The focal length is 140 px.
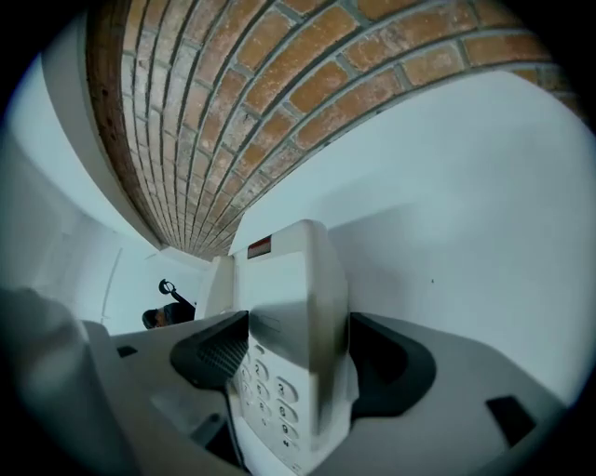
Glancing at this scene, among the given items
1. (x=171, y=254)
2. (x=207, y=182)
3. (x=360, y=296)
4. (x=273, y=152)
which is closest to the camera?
(x=360, y=296)

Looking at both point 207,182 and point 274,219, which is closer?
point 274,219

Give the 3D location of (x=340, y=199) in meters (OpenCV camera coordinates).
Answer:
(0.056, -0.055, 0.176)

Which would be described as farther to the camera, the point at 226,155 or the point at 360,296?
the point at 226,155

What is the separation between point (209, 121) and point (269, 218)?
0.861ft

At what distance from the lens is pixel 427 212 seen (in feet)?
0.299

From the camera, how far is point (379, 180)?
0.453 ft

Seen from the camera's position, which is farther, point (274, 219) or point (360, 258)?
point (274, 219)

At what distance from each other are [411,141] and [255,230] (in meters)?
0.362

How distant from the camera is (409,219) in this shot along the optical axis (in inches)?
4.04

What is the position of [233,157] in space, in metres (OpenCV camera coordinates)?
(-0.164, -0.213, 0.309)

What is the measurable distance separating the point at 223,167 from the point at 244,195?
121mm

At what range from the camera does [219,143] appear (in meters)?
0.272

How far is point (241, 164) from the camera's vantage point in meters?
0.327

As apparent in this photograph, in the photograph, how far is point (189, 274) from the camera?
1.707 meters

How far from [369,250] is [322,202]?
0.108 metres

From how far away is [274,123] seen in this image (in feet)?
0.728

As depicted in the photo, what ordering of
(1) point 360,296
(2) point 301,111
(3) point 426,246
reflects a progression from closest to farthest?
1. (3) point 426,246
2. (1) point 360,296
3. (2) point 301,111

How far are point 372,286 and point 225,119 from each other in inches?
14.75

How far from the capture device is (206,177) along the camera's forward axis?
38.3 centimetres

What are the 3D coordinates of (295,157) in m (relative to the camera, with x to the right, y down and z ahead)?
(-0.005, -0.189, 0.290)

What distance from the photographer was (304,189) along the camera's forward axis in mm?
257

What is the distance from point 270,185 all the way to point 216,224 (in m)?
0.482
